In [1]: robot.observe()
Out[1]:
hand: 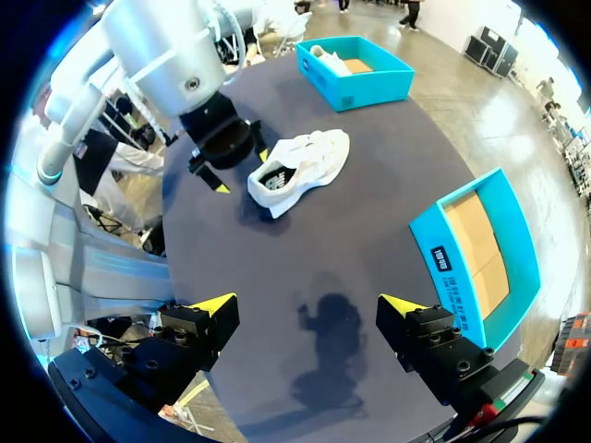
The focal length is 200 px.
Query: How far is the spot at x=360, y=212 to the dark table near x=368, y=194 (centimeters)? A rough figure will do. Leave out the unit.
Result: 5
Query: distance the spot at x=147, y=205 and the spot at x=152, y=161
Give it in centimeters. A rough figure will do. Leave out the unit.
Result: 65
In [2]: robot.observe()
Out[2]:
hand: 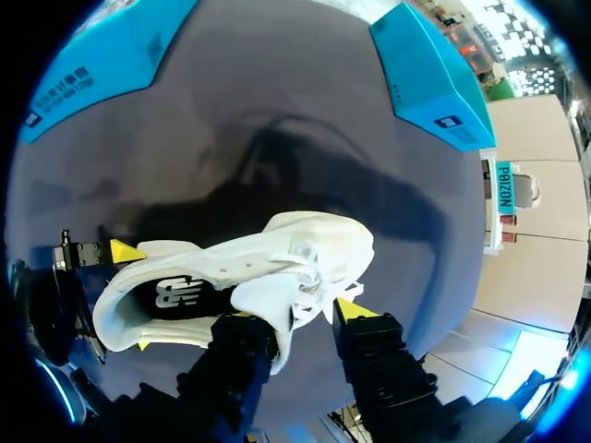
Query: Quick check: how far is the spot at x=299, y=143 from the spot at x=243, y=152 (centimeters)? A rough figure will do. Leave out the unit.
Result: 7
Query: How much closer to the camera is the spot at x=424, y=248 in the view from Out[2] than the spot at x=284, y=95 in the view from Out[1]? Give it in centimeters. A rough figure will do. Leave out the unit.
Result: 23
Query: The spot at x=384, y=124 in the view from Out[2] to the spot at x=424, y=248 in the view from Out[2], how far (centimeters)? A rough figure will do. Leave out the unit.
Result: 26
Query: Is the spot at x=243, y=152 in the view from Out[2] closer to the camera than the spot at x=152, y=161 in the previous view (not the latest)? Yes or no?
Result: yes
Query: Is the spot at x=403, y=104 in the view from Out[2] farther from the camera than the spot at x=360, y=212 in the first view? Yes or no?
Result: no
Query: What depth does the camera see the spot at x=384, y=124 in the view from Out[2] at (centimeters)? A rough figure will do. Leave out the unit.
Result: 29
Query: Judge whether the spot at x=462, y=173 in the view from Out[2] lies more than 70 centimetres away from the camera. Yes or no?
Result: no
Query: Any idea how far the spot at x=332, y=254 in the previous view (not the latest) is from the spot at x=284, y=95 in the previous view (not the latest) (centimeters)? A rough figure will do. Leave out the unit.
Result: 58
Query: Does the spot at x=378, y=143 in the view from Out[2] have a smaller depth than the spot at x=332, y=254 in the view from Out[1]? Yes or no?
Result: yes
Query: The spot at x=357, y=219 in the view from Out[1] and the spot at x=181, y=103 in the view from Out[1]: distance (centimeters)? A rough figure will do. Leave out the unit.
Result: 41
